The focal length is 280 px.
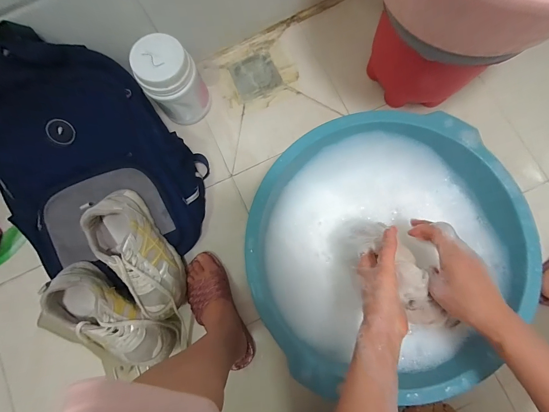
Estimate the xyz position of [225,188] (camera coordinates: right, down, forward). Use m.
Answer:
(-0.108, -0.039, 0.611)

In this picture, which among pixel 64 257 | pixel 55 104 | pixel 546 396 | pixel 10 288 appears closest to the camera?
pixel 546 396

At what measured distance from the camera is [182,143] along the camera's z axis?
1.842 feet

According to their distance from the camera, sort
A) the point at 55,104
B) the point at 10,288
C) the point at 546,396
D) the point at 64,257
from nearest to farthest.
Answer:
the point at 546,396 < the point at 55,104 < the point at 64,257 < the point at 10,288

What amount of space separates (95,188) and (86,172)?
4.1cm

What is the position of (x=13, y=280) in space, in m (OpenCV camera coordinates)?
(-0.580, 0.166, 0.612)

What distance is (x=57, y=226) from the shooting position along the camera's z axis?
53.6 centimetres

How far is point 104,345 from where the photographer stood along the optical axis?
49.3 cm

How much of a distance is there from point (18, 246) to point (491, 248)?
90.0 centimetres

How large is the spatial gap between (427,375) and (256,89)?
62.1 cm

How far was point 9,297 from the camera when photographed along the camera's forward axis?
0.613m

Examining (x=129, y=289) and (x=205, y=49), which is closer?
(x=129, y=289)

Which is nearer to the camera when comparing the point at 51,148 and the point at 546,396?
the point at 546,396

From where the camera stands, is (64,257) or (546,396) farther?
(64,257)

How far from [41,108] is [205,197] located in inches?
12.83

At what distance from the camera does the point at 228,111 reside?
634 mm

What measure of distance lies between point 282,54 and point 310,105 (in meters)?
0.144

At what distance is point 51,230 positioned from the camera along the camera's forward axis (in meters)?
0.535

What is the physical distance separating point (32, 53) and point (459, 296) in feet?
2.325

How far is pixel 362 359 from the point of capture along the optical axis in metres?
0.286

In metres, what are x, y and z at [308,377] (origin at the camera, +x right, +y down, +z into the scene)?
(0.044, 0.222, 0.356)

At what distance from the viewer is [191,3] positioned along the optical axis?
1.957 ft

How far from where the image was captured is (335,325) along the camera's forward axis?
40.0 centimetres
